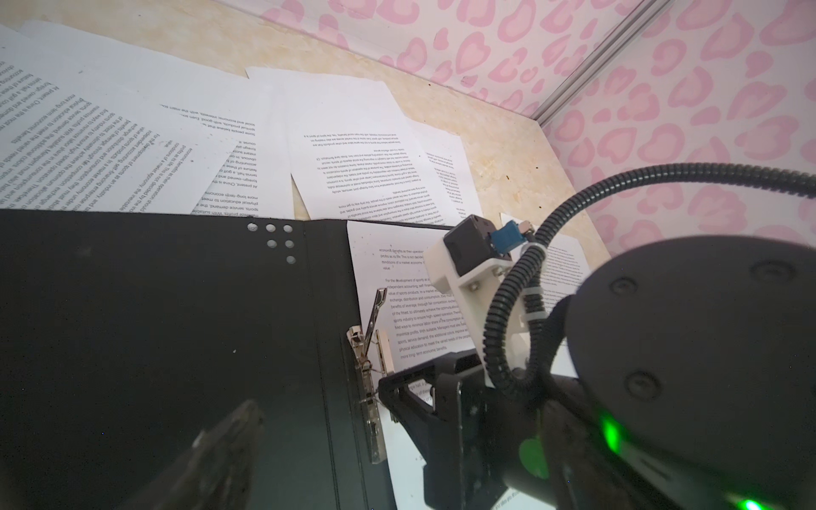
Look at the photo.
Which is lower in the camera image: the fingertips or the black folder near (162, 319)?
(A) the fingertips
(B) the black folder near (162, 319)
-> (A) the fingertips
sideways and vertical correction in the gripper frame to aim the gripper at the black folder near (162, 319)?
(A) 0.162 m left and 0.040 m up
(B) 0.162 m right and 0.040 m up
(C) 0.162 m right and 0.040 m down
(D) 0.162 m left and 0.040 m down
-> (D) 0.162 m left and 0.040 m down
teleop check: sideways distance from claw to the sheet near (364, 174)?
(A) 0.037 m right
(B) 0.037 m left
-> (B) 0.037 m left
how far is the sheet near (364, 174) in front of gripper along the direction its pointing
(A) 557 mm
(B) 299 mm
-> (B) 299 mm
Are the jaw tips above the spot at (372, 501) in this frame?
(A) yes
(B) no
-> (A) yes
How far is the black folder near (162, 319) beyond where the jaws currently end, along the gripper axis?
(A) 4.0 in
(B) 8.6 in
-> (A) 4.0 in
